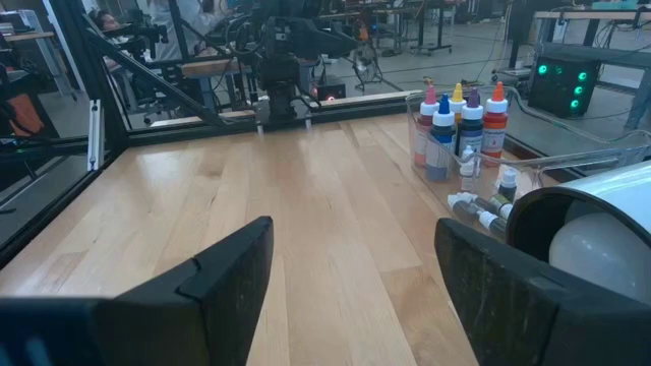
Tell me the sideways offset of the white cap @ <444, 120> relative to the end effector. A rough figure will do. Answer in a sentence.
The off-center distance of the white cap @ <444, 120> from the gripper centerline is 6 in to the right.
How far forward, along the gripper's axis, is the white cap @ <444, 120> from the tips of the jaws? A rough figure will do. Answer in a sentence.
Measured along the approach axis, the fingertips are short of the white cap @ <444, 120> by 13 in.
